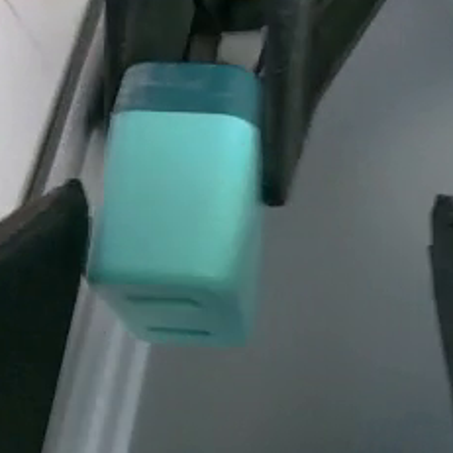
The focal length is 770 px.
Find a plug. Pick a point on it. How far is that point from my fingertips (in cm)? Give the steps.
Where the fingertips would meet: at (258, 208), depth ≈ 14.9 cm
Plug: at (179, 212), depth ≈ 13.2 cm
Ahead = object depth - fingertip depth = 13.2 - 14.9 = -1.7 cm
Right of the fingertips ≈ -1.3 cm
Down from the fingertips ≈ -0.1 cm
Straight-line distance = √(ahead² + right² + down²) = √((-1.7)² + (-1.3)² + (-0.1)²) = 2.1 cm
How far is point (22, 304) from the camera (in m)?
0.115
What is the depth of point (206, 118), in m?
0.140
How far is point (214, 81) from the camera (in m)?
0.144
